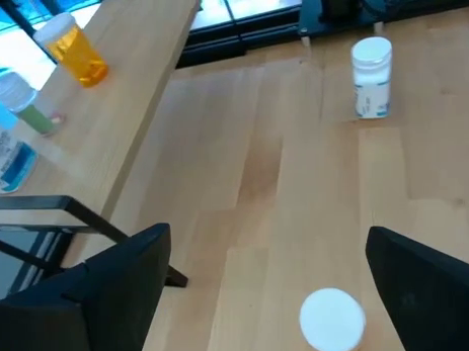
Question: Which way would a fan aimed from the orange bottle at 60,35 at the white cap at 332,315 push the air, right or left as seen by the camera?
Answer: right

Question: Suppose something hits the orange bottle at 60,35 on the side next to the white cap at 332,315. Does the orange bottle at 60,35 move right or left in the image?
Answer: left

